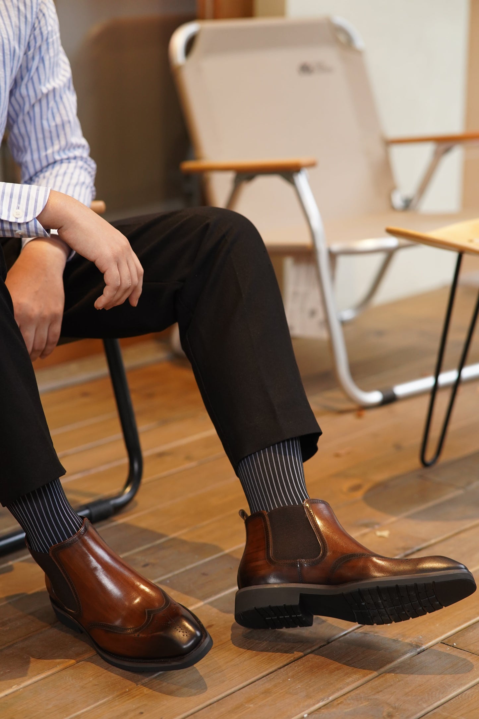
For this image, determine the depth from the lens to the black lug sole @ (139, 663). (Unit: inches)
59.3 in.
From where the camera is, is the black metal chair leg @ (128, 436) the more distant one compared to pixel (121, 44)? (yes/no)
No.
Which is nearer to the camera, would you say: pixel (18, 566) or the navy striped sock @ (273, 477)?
The navy striped sock @ (273, 477).
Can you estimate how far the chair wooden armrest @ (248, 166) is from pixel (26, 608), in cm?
105.6 cm.
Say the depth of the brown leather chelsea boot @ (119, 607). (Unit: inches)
59.1 in.
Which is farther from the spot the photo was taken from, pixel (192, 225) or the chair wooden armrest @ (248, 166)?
The chair wooden armrest @ (248, 166).
